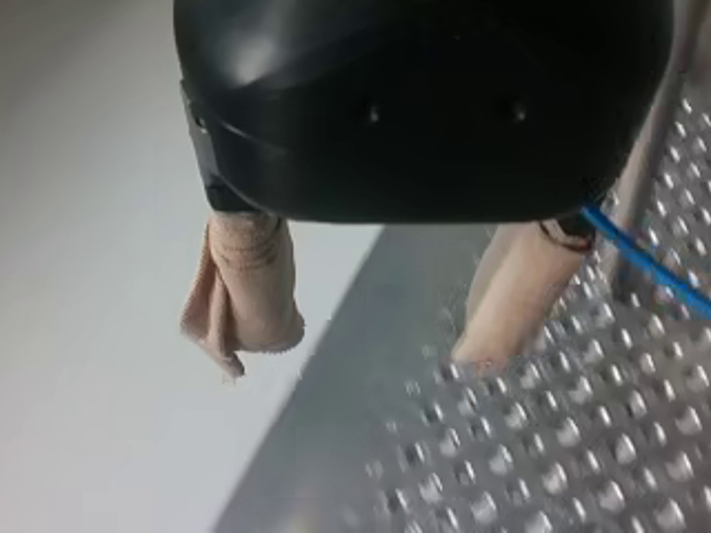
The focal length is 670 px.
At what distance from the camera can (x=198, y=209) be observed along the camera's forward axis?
1.232ft

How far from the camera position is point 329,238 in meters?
0.347

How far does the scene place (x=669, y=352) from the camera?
27.7cm

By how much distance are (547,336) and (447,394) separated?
2.01 inches

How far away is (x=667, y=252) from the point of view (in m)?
0.310

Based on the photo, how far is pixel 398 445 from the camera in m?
0.267

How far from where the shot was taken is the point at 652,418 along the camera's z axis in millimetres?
260

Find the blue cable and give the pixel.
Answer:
[692,300]

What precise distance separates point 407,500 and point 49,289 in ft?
0.717

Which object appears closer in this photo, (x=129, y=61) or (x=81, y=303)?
(x=81, y=303)

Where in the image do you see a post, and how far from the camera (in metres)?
(629,198), 0.258 metres

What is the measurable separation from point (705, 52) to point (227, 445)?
0.343 metres

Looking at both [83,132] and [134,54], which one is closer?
[83,132]

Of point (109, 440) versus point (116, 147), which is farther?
point (116, 147)

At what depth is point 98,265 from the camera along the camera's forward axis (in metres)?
0.358

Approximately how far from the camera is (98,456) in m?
0.283

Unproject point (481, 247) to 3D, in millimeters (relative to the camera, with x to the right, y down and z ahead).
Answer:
(61, -9, 327)

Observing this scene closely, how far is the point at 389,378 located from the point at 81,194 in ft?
0.748

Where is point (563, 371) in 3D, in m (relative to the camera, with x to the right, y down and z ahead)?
(0.085, 0.043, 0.278)
